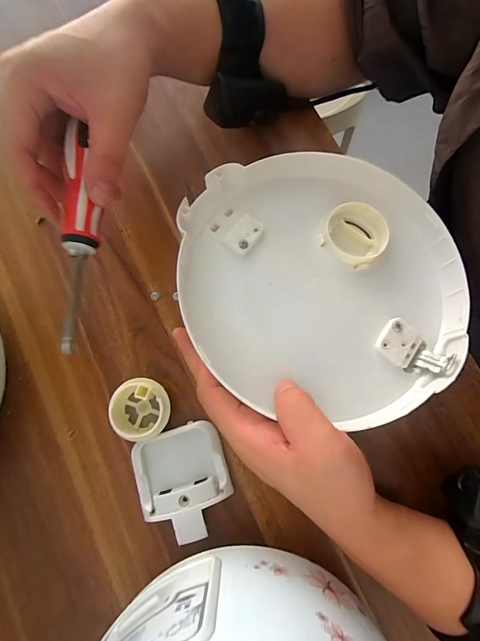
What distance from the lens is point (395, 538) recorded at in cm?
19.0

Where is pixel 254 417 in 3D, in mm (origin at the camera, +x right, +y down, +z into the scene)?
(9, 61, 204)

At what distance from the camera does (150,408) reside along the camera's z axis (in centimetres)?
26.6

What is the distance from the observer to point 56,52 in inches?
7.51

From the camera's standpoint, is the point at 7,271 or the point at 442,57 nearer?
the point at 442,57

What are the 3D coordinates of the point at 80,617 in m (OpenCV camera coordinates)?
(-0.119, 0.221, 0.240)

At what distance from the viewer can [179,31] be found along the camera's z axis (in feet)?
0.755

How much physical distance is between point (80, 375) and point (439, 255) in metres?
0.308

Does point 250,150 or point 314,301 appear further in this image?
point 250,150

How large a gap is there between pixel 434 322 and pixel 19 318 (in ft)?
1.140

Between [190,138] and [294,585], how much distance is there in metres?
0.365

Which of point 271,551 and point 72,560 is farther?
point 72,560

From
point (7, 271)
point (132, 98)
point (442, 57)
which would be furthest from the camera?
point (7, 271)

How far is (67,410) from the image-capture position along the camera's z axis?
0.270 m

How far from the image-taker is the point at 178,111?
1.037 feet

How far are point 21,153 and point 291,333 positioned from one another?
208 millimetres

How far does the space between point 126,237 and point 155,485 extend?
8.41 inches

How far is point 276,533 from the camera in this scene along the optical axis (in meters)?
0.250

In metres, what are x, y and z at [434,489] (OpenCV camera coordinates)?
(0.155, 0.134, 0.255)

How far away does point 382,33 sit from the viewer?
0.252 metres

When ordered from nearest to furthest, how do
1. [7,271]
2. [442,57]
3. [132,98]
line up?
[132,98] < [442,57] < [7,271]

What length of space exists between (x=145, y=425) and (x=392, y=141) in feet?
2.613

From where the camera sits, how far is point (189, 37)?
0.775ft
